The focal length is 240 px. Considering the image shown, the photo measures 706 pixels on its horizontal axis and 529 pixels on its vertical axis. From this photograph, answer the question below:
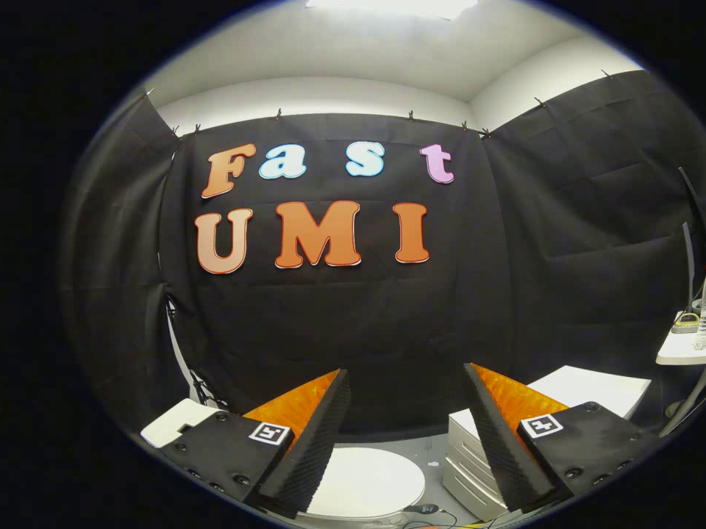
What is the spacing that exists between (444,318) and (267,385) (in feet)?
3.44

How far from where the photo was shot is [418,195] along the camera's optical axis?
1.17m

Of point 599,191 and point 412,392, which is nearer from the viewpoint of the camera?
point 599,191

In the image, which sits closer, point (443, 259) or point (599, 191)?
point (599, 191)

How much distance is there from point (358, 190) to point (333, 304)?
0.64 meters

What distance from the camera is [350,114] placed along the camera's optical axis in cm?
121.9

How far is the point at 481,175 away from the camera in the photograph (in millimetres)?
1210

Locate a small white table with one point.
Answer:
(695,353)

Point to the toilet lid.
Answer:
(368, 481)

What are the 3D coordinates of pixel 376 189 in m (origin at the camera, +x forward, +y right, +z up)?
(1.151, 0.102, 0.433)

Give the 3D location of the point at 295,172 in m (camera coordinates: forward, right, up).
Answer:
(1.137, -0.316, 0.536)

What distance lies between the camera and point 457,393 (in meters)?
1.07

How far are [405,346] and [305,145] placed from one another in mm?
1320

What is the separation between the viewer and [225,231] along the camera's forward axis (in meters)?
1.09

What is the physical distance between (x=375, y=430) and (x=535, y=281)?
1323 millimetres

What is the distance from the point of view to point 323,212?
3.667ft

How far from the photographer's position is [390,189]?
45.54 inches

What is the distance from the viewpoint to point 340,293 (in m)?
1.10
